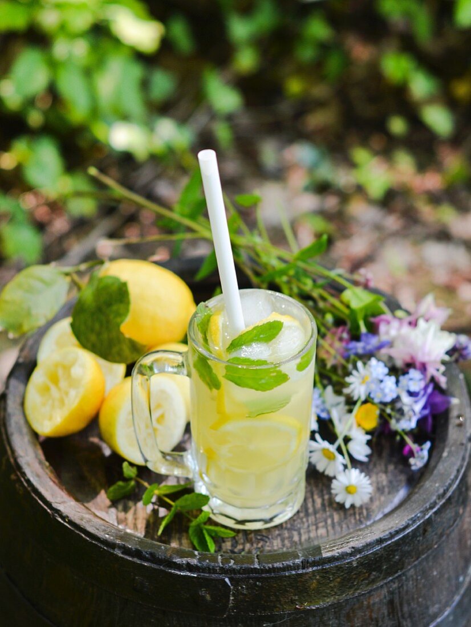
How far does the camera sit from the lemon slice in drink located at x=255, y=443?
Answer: 59.9 centimeters
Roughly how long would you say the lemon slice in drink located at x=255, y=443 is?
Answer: 5.5 centimeters
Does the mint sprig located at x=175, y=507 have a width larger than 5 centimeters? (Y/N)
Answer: N
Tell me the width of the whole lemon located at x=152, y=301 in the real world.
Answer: 5.5 centimeters
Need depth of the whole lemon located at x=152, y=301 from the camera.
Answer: 71.3 centimeters
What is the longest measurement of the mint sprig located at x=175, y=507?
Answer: 7.7 centimeters
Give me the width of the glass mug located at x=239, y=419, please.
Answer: 10.7 centimeters
